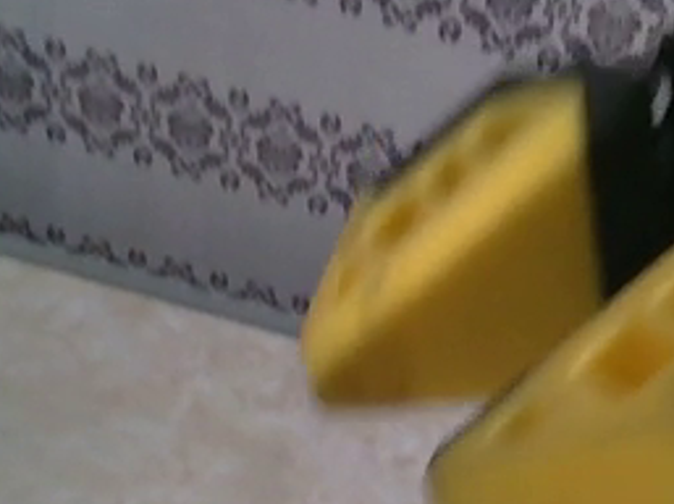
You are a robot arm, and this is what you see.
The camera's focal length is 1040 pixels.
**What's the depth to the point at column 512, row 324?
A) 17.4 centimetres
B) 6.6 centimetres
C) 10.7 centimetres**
A

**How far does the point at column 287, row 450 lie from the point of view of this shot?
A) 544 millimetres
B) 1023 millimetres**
A

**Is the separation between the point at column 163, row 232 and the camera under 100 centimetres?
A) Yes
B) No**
A

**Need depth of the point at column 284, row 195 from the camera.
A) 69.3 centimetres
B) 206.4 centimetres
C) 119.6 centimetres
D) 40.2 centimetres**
A

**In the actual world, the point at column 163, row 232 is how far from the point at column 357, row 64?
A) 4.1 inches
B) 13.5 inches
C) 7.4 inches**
C

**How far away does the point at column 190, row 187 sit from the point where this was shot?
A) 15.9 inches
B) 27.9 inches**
B

